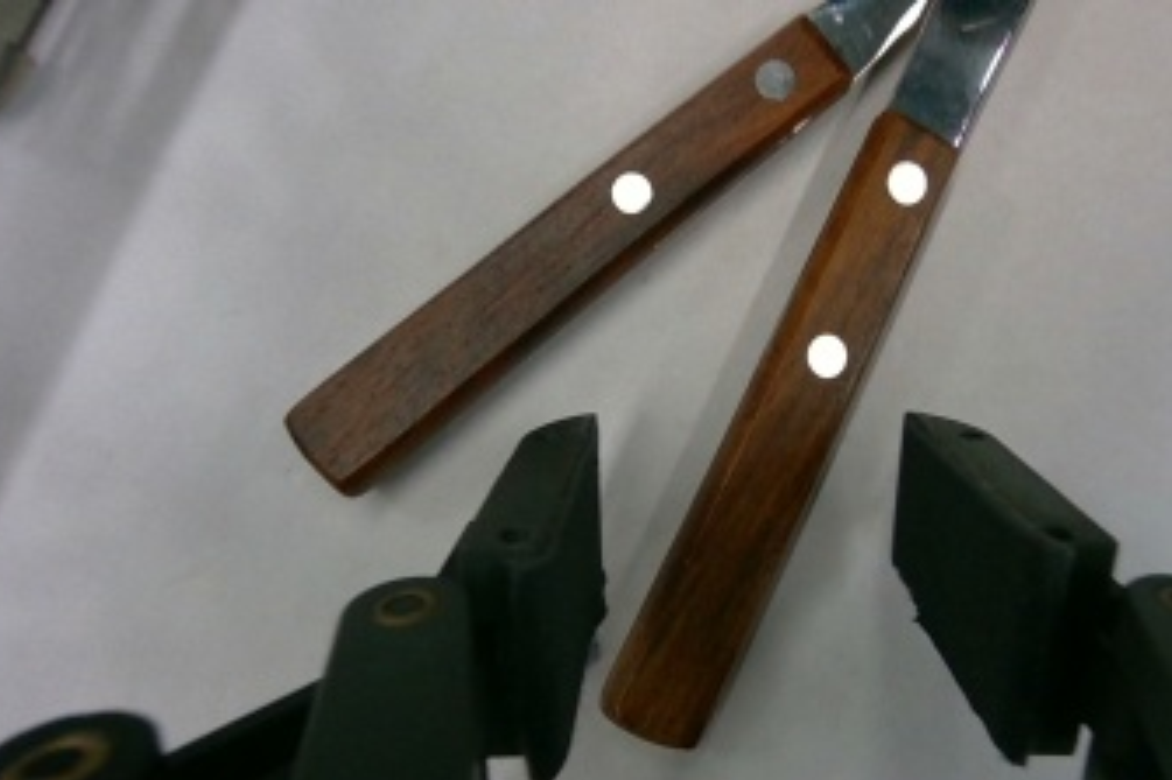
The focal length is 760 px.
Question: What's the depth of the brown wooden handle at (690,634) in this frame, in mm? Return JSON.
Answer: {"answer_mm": 109}

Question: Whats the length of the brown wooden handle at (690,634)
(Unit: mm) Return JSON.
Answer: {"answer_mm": 96}

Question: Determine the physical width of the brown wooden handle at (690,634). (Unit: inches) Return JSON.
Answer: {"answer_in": 0.6}

